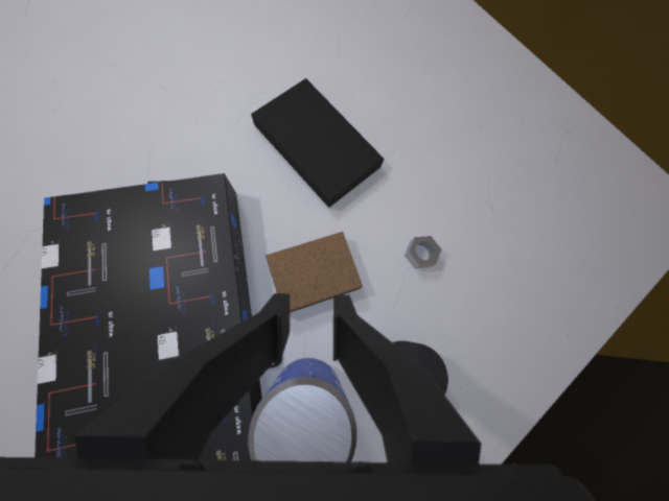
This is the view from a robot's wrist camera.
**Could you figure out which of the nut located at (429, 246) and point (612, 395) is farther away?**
point (612, 395)

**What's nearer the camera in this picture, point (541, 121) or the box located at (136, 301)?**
the box located at (136, 301)

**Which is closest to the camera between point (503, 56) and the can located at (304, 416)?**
the can located at (304, 416)

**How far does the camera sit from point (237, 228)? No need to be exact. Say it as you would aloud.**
three hundred thirteen millimetres

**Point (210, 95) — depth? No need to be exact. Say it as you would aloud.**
three hundred seventy millimetres

